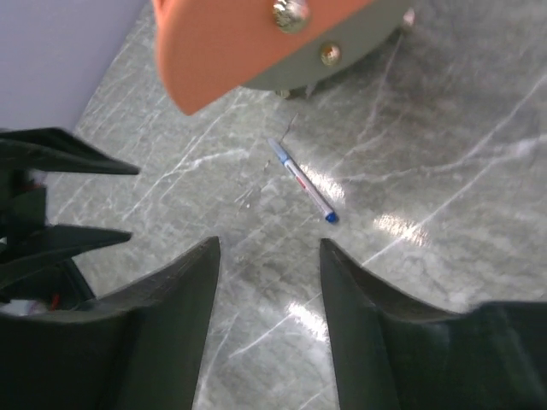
How far away from the viewer does point (525, 166) sit, in cm? A rough figure will do.
Answer:
28 centimetres
depth of point (373, 46) relative to point (279, 22), how much more
In cm, please. A rough figure will do.
Answer:
16 centimetres
camera-to-point (265, 251) minus camera-to-point (160, 310), in cm? A rough figure will do.
Answer:
31 centimetres
What distance is point (475, 194) from the camera at, in cm? A rough figure will do.
Answer:
29 centimetres
